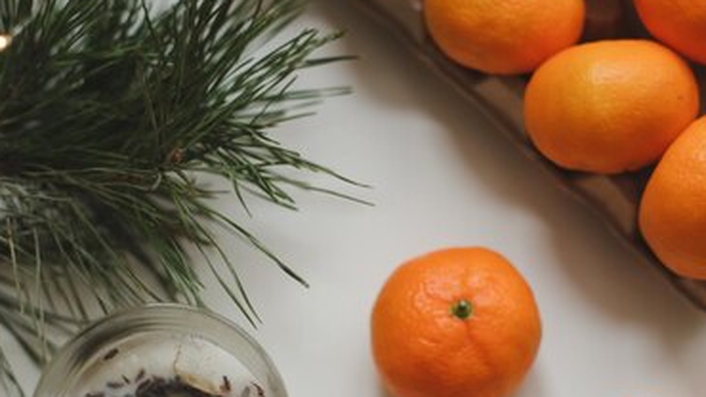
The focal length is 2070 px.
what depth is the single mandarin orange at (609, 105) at 0.677 m
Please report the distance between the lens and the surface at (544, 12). 0.692 m
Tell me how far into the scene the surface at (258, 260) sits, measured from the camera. 0.728 m
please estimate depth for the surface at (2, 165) 0.659 m
